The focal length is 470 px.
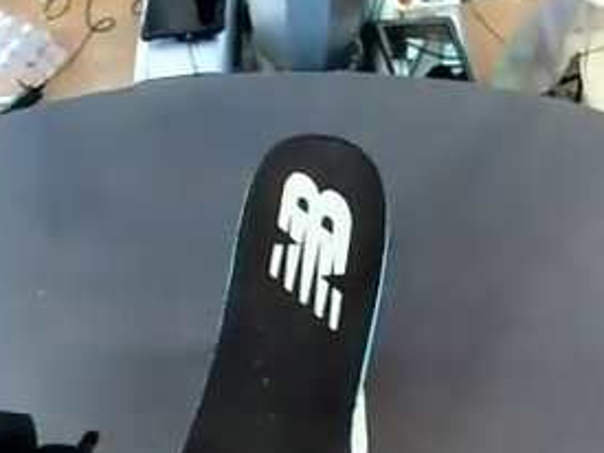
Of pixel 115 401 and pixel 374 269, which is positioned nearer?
pixel 374 269

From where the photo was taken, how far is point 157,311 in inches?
18.80

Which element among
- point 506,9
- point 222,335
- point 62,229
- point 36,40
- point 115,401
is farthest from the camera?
point 506,9

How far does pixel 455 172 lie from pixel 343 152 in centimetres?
35.7

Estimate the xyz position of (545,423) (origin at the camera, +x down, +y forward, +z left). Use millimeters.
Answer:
(211, 454, -290)

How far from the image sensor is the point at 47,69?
135.3 cm

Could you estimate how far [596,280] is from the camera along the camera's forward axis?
0.487 metres

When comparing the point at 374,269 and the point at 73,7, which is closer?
the point at 374,269

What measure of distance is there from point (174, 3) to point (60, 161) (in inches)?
27.03

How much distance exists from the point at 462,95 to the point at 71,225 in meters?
0.481

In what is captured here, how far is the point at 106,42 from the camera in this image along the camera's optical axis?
1409 millimetres

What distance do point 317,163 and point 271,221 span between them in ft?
0.100

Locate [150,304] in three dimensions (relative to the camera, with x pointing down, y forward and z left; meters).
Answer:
(0.080, 0.479, 0.164)

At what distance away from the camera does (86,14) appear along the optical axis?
1437mm

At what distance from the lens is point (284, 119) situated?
519 mm

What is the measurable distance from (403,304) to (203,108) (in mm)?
313

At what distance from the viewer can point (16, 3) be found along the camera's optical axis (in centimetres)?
146.0

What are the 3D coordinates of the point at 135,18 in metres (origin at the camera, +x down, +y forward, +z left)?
(-0.751, 1.427, 0.546)

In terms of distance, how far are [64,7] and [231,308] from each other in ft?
5.811

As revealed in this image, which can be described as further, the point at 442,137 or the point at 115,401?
the point at 442,137

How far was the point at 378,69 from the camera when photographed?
1.044 metres

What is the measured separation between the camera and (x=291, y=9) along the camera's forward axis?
80.9 cm

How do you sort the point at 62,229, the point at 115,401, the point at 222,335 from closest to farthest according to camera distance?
the point at 222,335 < the point at 115,401 < the point at 62,229
